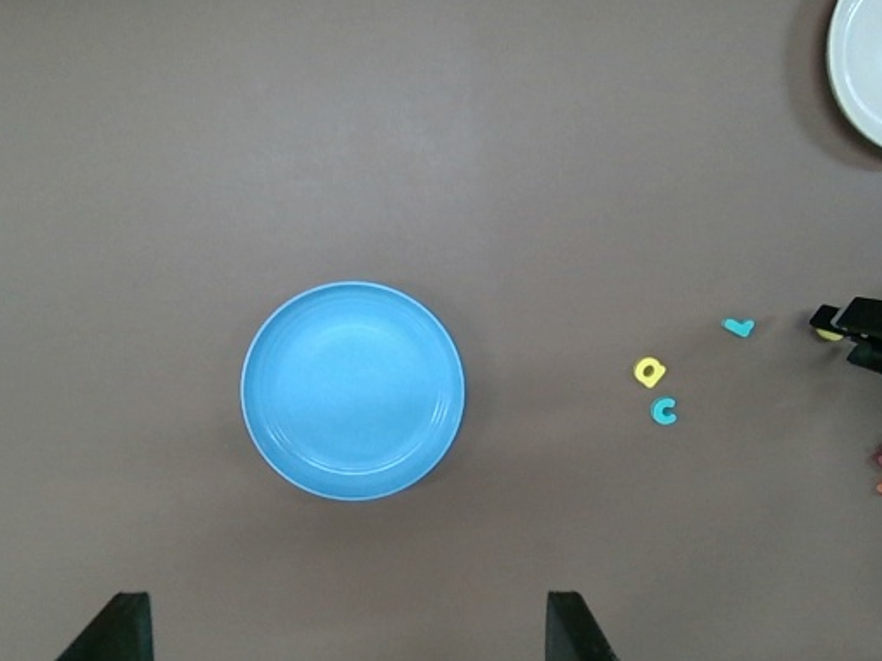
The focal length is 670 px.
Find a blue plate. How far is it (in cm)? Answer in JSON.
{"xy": [351, 370], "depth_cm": 61.0}
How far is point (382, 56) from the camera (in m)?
0.578
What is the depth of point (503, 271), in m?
0.608
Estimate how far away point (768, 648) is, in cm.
66.7
